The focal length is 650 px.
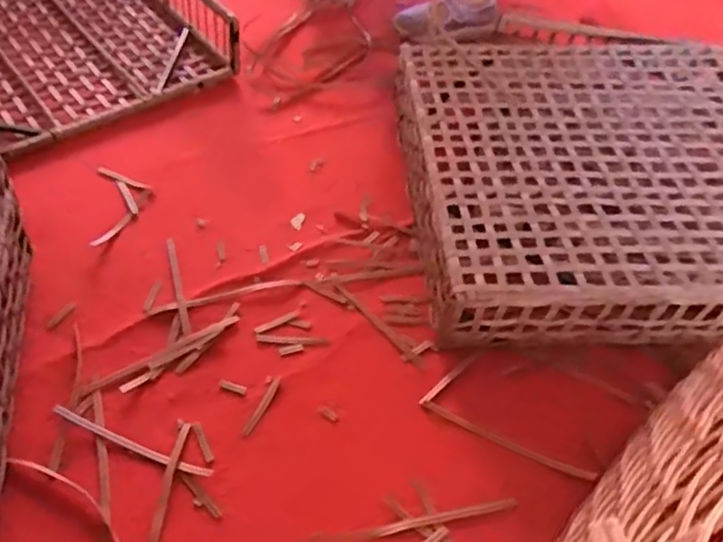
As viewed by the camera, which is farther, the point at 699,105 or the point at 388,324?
the point at 699,105

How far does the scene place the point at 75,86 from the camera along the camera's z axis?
4.384ft

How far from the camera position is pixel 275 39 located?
1507mm

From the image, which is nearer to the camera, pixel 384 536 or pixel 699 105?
pixel 384 536

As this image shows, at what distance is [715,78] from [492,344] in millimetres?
719

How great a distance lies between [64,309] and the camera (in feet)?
3.159

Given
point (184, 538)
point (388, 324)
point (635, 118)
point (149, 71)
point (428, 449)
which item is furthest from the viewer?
point (149, 71)

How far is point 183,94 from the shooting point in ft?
4.484

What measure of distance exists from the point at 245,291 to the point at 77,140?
1.653 feet

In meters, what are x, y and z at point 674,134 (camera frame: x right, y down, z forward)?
(0.541, -0.236, 1.228)

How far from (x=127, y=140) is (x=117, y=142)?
0.067 ft

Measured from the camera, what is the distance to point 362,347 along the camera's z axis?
1.025 m

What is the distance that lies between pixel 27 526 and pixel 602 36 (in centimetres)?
144.7

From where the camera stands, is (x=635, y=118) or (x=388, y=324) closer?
(x=388, y=324)

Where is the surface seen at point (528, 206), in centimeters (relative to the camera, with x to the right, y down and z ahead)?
(25.7, -9.9, 107.0)

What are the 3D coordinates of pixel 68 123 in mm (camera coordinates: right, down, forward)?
(-590, -297, 1268)

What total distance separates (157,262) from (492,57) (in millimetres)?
758

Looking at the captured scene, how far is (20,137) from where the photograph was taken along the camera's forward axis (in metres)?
1.224

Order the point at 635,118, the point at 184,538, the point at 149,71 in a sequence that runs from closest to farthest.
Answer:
the point at 184,538
the point at 635,118
the point at 149,71

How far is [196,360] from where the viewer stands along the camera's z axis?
3.127 ft

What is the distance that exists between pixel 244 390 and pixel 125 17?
1056mm

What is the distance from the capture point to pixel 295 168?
128.5 centimetres

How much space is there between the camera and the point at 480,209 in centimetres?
105.3
